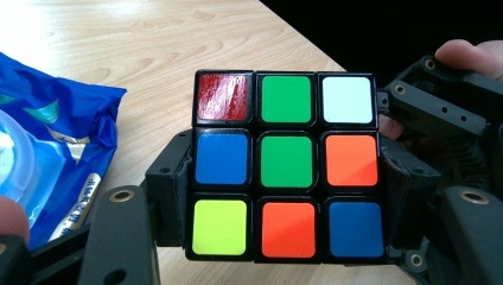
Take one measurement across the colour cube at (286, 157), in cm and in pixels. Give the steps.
Physical size ≈ 6.3 cm
Edges: (285, 261), (287, 71)
Size in pixels = √((287 − 285)² + (261 − 71)²) = 190 px
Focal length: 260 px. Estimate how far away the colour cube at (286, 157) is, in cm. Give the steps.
Distance = focal length × physical size / size in pixels = 260 × 6.3 / 190 = 8.6 cm
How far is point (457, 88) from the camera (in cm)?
13.1
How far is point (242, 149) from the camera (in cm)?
8.7
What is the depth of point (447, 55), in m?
0.131
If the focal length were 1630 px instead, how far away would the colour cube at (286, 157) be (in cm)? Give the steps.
Distance = focal length × physical size / size in pixels = 1630 × 6.3 / 190 = 54.0 cm
